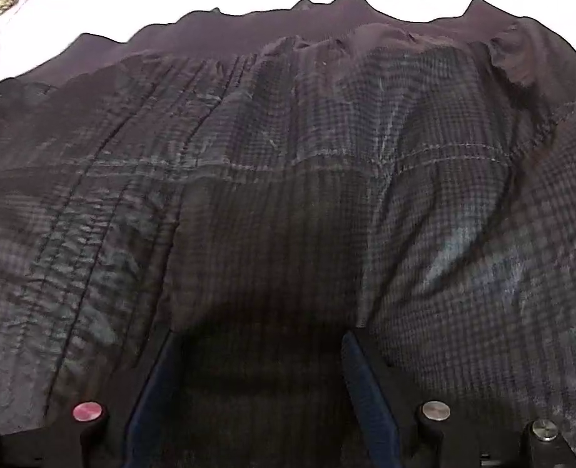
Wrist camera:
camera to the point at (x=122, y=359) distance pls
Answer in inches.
The camera is 4.4 in from the point at (x=122, y=359).
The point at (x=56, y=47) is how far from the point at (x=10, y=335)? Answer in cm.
Close to 56.8 cm.
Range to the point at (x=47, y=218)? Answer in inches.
About 5.3 in.
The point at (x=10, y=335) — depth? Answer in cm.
It's 11.2 cm away.
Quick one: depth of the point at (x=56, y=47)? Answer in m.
I'd say 0.482 m.
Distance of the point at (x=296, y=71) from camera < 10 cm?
no
